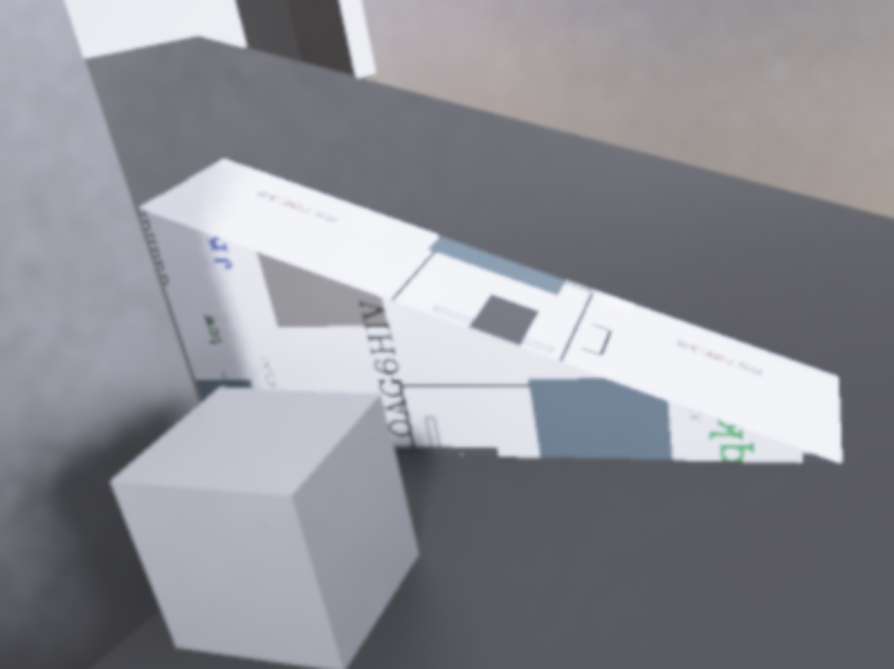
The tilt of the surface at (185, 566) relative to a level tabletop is 90°.
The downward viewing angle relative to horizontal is 24°.
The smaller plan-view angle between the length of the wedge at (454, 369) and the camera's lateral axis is 19°.
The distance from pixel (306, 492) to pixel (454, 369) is 7.8 cm.
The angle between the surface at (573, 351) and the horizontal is 23°.
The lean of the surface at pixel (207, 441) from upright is 90°.
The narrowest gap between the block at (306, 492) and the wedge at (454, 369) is 4.0 cm.
